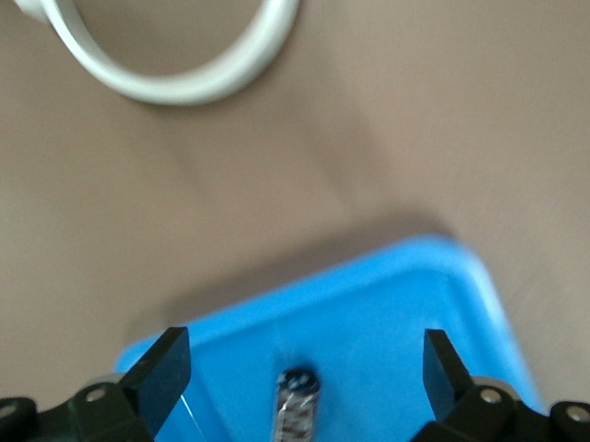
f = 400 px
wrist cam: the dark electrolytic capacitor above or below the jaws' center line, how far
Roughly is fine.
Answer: down 8 centimetres
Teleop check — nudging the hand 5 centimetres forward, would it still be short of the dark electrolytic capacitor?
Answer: yep
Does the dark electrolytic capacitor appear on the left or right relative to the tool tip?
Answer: left
